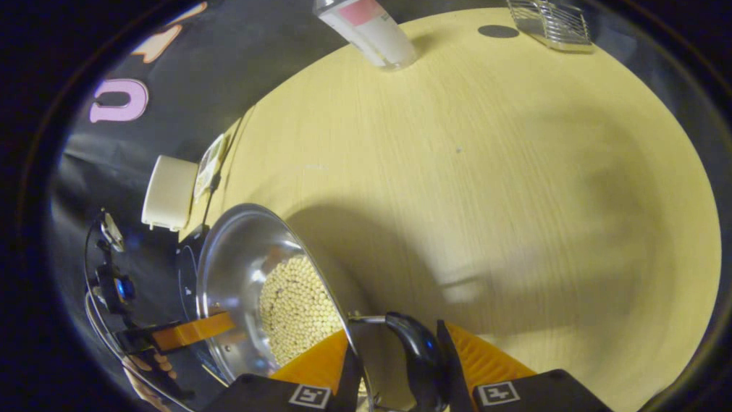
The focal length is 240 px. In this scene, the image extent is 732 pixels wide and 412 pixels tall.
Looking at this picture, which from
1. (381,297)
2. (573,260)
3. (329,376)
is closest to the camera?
(329,376)

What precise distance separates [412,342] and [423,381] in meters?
0.025

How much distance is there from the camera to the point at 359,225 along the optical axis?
0.673ft

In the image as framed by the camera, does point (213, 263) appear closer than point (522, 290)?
No

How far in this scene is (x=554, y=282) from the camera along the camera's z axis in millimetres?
106

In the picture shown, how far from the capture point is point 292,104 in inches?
14.12

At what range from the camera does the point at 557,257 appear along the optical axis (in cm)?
11.1

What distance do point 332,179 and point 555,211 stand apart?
0.673 feet

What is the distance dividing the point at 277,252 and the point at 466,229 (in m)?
0.193

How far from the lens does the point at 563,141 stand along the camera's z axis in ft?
0.411

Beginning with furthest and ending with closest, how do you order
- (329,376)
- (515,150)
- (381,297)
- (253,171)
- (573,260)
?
1. (253,171)
2. (381,297)
3. (515,150)
4. (573,260)
5. (329,376)

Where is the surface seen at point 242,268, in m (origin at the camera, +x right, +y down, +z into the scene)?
(-0.156, 0.080, 0.249)

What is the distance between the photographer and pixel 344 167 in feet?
0.776

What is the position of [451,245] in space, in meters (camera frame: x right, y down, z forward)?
(0.061, 0.031, 0.156)

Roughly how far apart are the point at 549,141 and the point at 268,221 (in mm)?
254

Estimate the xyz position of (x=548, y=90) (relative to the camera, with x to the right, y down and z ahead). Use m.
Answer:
(0.159, -0.131, 0.139)

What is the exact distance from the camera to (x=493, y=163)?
15.4 centimetres

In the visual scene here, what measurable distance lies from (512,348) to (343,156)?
249mm

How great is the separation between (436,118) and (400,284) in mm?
167

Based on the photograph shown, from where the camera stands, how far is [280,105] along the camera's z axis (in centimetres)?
38.9

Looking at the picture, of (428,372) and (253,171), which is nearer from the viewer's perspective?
(428,372)

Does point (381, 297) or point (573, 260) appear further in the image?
point (381, 297)

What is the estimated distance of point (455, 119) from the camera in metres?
0.182
